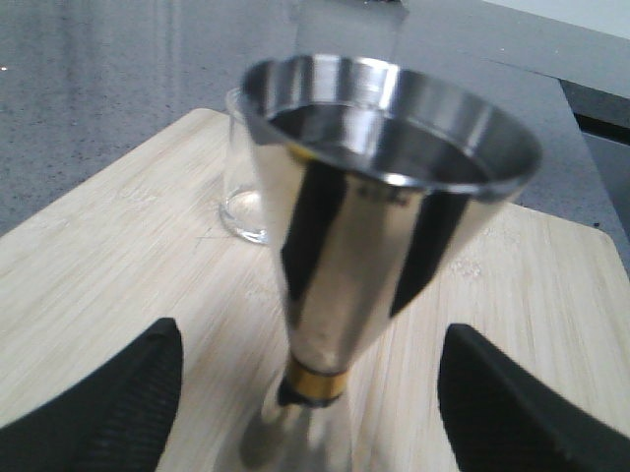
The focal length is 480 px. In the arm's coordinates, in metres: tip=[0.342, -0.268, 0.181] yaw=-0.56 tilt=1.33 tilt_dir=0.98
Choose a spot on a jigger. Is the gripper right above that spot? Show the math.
Jigger: at (369, 221)
Spot straight below the gripper: (299, 411)
Offset right in the picture ≈ -0.002 m
Offset up in the picture ≈ -0.020 m (measured parallel to the ground, though from here the point appears above the landing spot)
Picture right, in the arm's axes = (cos(yaw), sin(yaw)) = (cos(-0.56), sin(-0.56)) = (0.847, -0.531)
Picture up, in the arm's axes = (-sin(yaw), cos(yaw)) = (0.531, 0.847)
Move = offset right * picture right + offset up * picture up = -0.002 * (0.847, -0.531) + (-0.020) * (0.531, 0.847) = (-0.012, -0.016) m
New position = tip + move = (0.342, -0.268) + (-0.012, -0.016) = (0.330, -0.284) m
Distance to move = sqrt((-0.012)^2 + (-0.016)^2) = 0.02000 m
Lined up (within 0.02 m)? 0.02000 >= 0.02, so no
